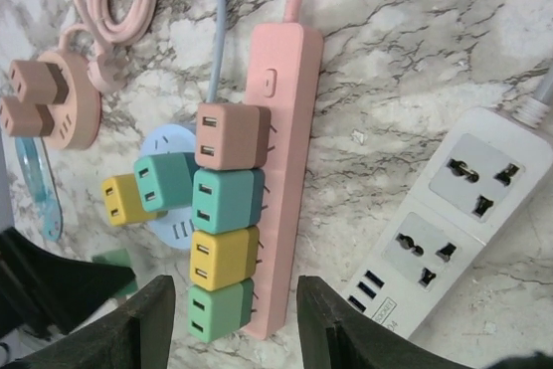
If a tag for the gripper must sit beside it facing the white power strip, should it go on the gripper's left or right side?
Options: right | left
right
If the white power strip and the plug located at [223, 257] are sorted by x with reverse=True, which ends up last, the white power strip or the plug?
Options: the plug | the white power strip
the plug
If the photo is cropped starting at the upper edge, would the white power strip be removed before the plug?
Options: yes | no
yes
